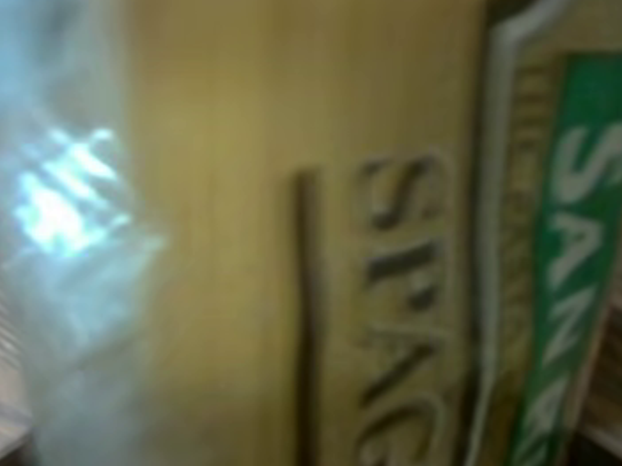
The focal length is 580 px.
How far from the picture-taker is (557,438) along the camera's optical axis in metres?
0.083

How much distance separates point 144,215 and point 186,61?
0.059ft

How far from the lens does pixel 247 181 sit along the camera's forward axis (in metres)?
0.061

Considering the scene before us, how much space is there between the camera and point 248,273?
60 millimetres

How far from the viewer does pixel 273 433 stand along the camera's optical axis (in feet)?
0.198

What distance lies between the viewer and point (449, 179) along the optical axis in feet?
0.214

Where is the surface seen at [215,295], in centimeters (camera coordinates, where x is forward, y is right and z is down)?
(6.0, -1.0, 0.6)

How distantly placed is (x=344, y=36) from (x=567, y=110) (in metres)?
0.032

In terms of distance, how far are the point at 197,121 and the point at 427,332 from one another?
3.5 cm

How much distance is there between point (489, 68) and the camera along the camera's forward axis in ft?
0.222

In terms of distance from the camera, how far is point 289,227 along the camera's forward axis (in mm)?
61

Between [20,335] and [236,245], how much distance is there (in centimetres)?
9.7

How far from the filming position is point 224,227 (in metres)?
0.061

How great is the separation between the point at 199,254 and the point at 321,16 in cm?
2.9

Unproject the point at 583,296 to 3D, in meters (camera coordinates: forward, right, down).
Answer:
(0.088, 0.042, 0.010)

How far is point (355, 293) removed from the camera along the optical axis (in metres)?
0.061

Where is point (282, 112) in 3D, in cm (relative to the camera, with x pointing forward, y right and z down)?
(6.3, -0.3, -1.3)
